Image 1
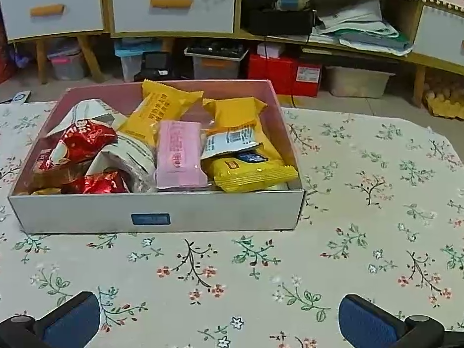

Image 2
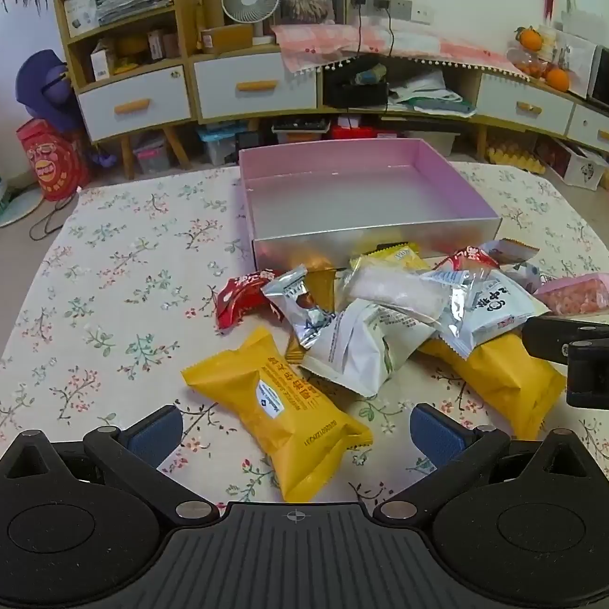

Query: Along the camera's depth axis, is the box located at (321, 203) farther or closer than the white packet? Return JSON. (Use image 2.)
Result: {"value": "farther"}
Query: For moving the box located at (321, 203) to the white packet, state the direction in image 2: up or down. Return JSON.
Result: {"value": "down"}
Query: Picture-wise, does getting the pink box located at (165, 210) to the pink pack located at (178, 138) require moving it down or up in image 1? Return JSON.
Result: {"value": "up"}
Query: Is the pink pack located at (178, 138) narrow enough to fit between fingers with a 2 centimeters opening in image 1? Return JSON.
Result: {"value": false}
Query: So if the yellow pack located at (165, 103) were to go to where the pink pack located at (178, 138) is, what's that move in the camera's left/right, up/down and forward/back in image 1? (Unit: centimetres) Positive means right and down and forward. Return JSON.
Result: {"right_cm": 2.2, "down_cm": 5.0, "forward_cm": -6.1}
